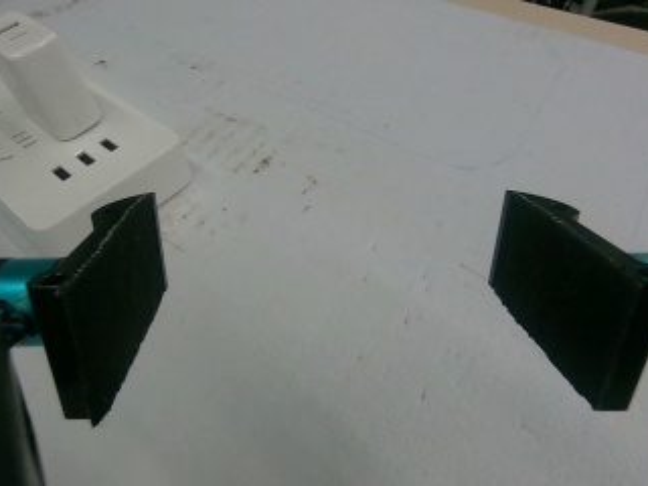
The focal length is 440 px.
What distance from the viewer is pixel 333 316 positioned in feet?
0.657

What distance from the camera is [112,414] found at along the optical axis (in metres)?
0.169

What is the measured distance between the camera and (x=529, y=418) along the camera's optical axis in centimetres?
17.6

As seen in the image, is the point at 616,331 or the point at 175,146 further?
the point at 175,146

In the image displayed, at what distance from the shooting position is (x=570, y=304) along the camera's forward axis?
8.5 centimetres

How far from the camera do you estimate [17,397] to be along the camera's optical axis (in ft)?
0.171

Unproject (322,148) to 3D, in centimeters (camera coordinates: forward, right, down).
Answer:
(27.2, -0.1, -5.8)

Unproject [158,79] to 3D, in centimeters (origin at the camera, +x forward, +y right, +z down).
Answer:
(31.7, -12.2, -12.1)

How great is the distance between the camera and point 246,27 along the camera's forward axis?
1.214ft

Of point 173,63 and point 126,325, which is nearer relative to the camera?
point 126,325

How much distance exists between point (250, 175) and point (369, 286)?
99mm

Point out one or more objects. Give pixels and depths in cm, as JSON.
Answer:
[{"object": "strip", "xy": [122, 152], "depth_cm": 22.0}]

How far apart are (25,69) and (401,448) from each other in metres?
0.230

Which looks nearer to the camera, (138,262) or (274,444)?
(138,262)

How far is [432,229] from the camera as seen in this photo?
23.4 cm

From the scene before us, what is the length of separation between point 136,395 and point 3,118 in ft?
0.597

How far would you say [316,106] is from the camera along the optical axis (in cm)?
30.0

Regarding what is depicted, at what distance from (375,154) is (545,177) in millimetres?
98
